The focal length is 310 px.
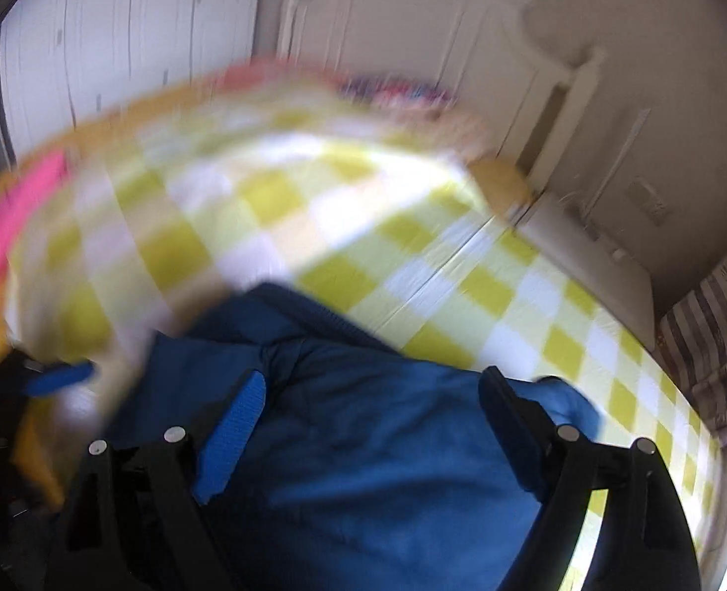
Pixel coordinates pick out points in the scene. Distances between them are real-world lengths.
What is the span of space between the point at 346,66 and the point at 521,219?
40.94 inches

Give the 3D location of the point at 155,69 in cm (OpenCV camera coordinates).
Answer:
(-113.7, -120.7, 102.7)

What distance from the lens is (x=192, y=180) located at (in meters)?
0.271

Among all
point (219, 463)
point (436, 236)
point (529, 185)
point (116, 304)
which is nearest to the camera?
point (219, 463)

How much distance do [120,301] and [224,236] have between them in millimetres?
120

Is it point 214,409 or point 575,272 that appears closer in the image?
point 214,409

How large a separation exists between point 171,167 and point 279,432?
0.297 metres

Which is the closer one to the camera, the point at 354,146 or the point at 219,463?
the point at 219,463

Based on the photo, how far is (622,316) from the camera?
21.44 inches

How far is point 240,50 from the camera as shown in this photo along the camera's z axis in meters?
1.342

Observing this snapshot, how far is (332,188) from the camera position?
1.135 feet

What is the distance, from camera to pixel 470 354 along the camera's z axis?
0.253 meters

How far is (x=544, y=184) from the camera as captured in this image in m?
0.861

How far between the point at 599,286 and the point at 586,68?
0.635 m

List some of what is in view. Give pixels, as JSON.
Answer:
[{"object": "jacket", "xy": [374, 441]}]

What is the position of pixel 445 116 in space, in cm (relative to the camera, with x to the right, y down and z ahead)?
(24.7, -54.4, 80.4)

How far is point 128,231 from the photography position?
230mm

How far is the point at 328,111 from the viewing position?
396mm
